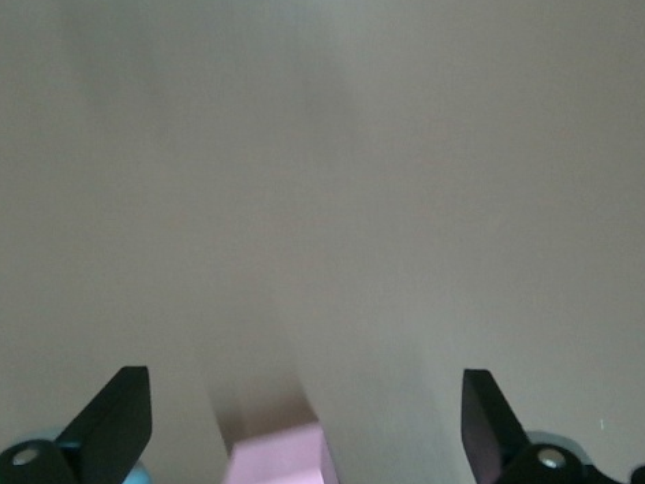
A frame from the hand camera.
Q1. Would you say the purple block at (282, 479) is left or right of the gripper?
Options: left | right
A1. left

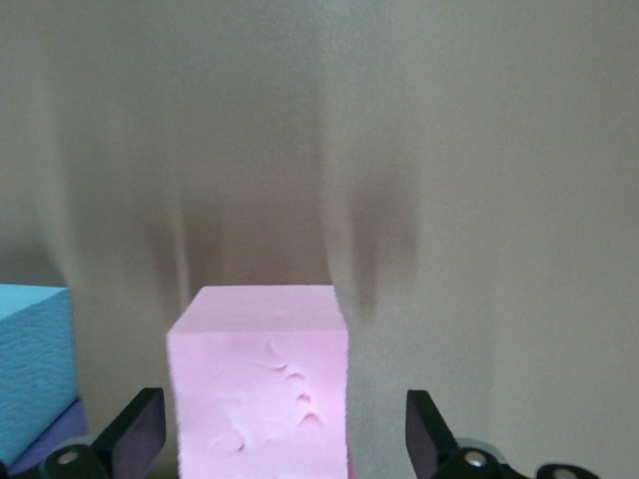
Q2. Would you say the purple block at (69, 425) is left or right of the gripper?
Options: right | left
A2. left

